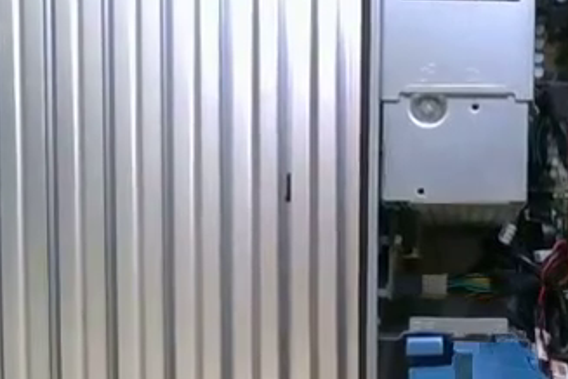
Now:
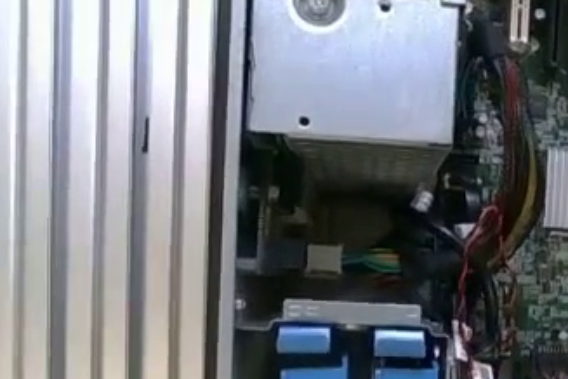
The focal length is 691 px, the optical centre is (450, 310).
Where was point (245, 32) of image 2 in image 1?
[379, 130]
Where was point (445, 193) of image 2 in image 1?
[526, 224]
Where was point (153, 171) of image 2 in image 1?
[295, 216]
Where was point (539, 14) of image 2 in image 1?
out of view
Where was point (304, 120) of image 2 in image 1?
[421, 191]
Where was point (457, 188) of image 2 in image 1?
[535, 220]
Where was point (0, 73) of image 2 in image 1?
[182, 149]
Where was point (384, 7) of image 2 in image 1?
[474, 107]
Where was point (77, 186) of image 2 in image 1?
[239, 232]
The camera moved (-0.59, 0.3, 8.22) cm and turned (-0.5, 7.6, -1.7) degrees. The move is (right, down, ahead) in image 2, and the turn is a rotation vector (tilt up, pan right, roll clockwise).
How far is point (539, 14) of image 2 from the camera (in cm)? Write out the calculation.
Same point in image 1: out of view, so can't triangulate
Depth by eye ~ 35.0 cm
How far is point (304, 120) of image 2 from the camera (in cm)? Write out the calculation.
Same point in image 1: (421, 191)
Lens distortion: small
With the camera's turn undone = (421, 191) rotated by (0.5, -7.6, 1.7) degrees = (332, 181)
Parallax in y = 181 - 120 = 61 px
Pixels from centre = 181 - 310 = -129 px
Depth = (focal length * move down - pixels from centre * move ahead) / parallax = (691 * 0.3 - (-129) * 8.22) / 61 = (207.3 - (-1060.38)) / 61 = 1267.68 / 61 = 20.8 cm
